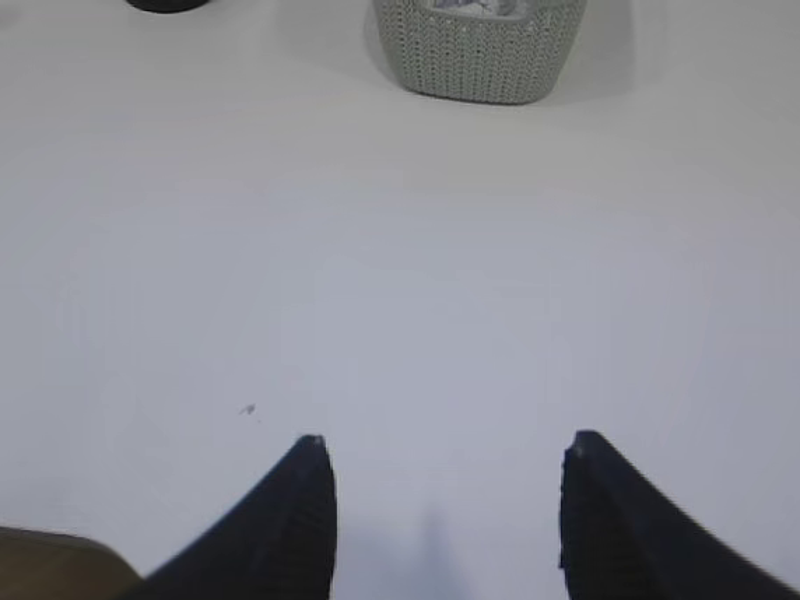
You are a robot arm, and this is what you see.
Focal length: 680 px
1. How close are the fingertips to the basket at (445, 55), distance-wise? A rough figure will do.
Approx. 16 in.
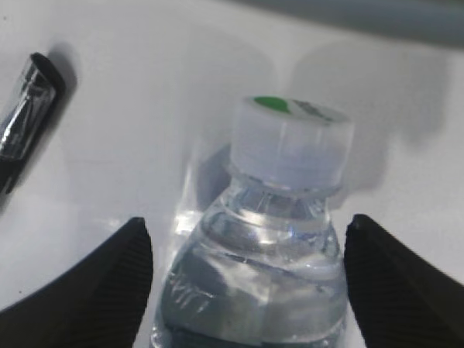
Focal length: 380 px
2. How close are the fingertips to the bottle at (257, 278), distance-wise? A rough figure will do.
Approx. 1 in.
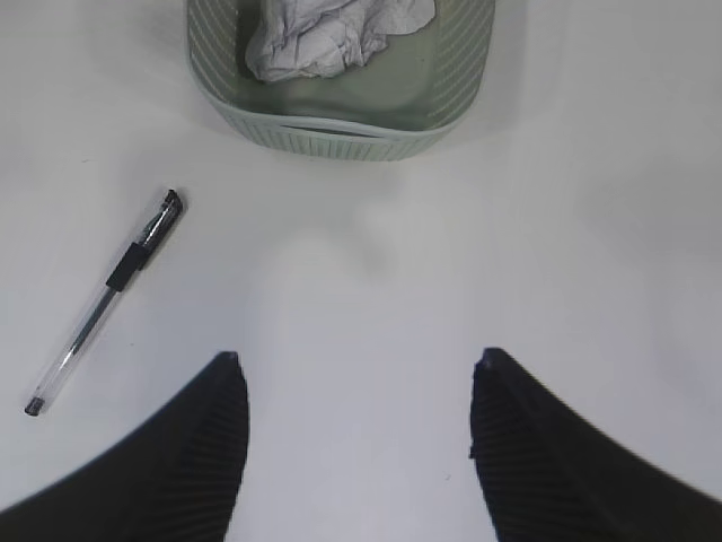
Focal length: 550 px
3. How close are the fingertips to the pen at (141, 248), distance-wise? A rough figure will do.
Approx. 10 in.
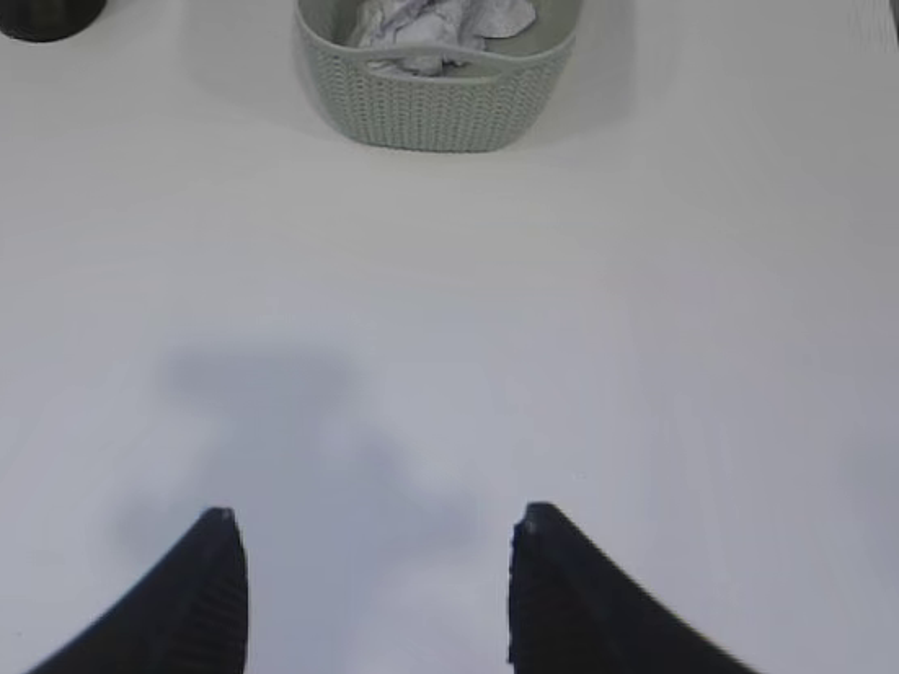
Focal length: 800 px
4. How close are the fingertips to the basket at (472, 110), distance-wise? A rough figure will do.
Approx. 14 in.
